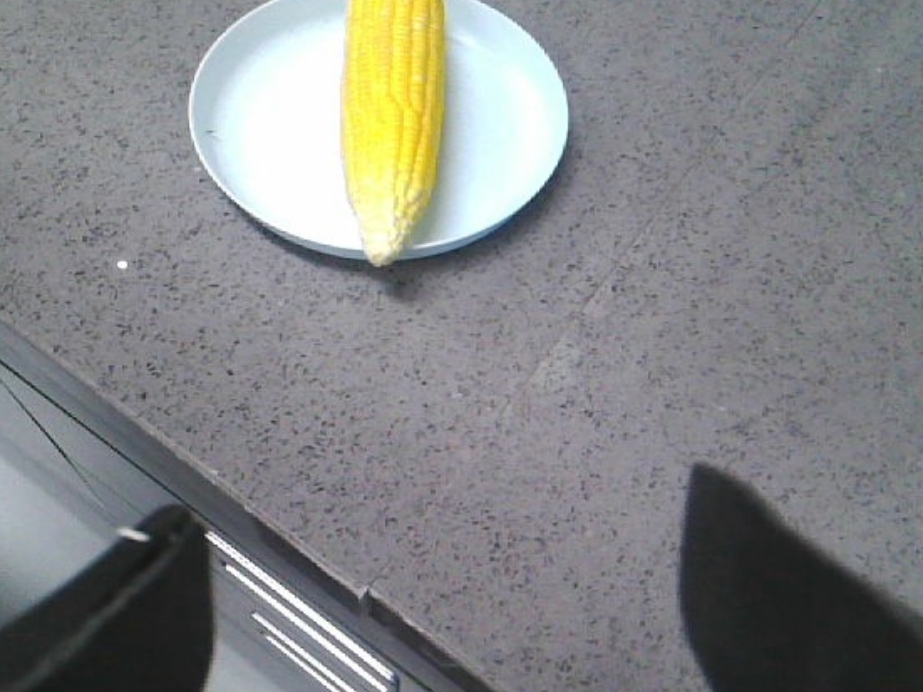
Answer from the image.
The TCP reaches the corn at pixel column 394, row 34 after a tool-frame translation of 1.0 inches to the left, 2.6 inches up and 12.1 inches forward.
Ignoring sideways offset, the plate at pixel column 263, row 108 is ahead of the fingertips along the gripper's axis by 13.1 inches.
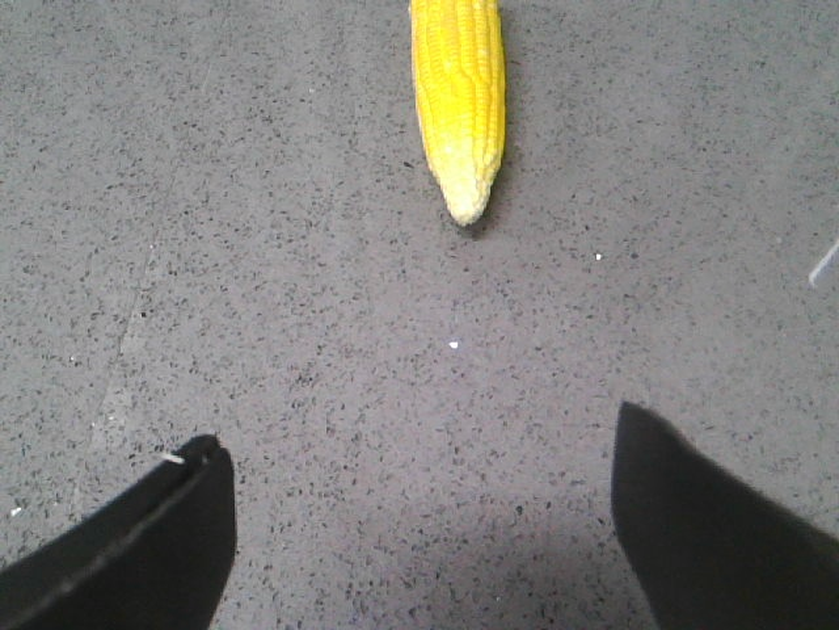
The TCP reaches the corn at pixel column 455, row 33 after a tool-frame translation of 0.6 inches to the right, 3.2 inches up and 10.5 inches forward.
